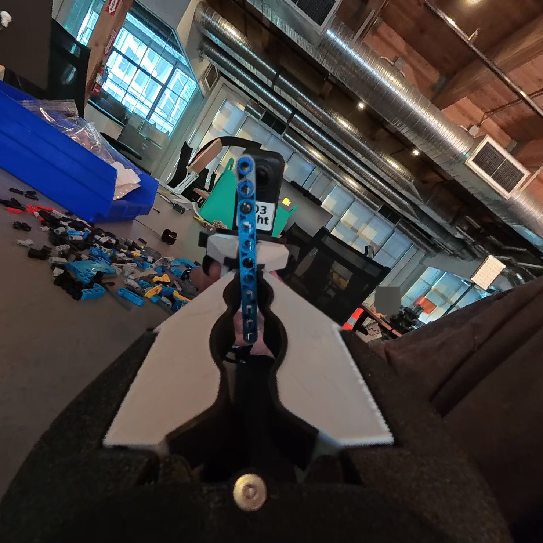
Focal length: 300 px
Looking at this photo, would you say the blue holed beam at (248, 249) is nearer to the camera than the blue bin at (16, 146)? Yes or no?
yes
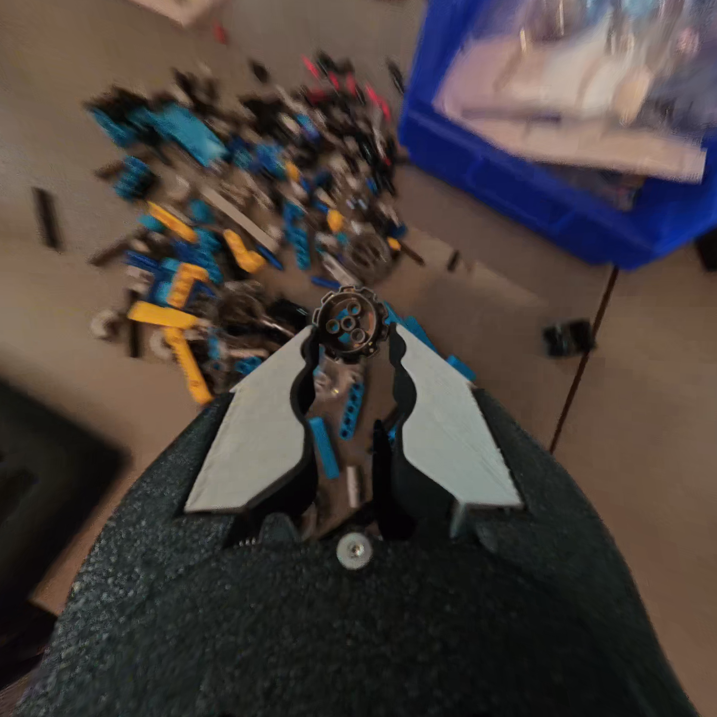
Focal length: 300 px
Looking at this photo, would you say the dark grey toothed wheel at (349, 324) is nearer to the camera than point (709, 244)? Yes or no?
yes
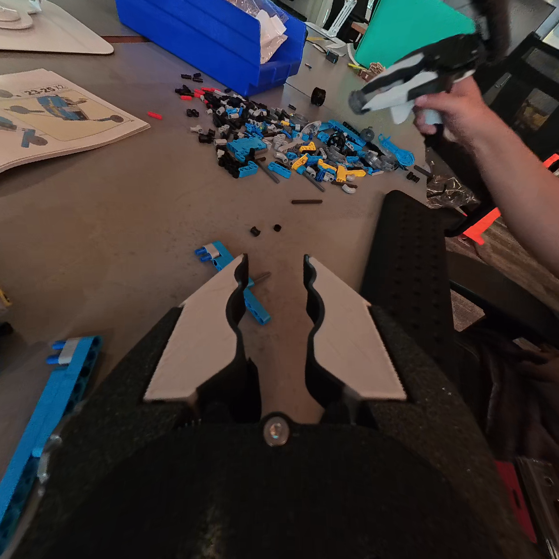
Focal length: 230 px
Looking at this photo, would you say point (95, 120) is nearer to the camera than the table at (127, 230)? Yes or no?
no
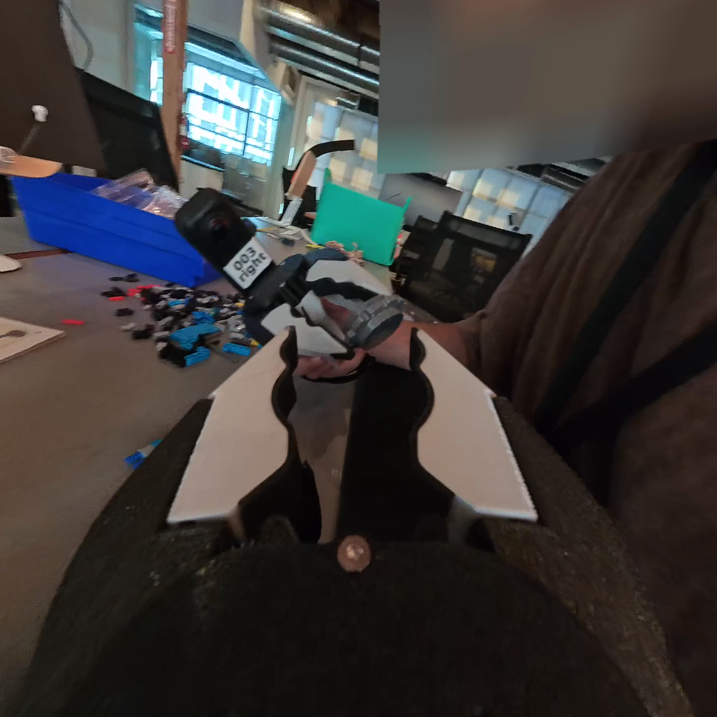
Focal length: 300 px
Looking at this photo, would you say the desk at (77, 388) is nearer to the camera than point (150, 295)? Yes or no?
yes
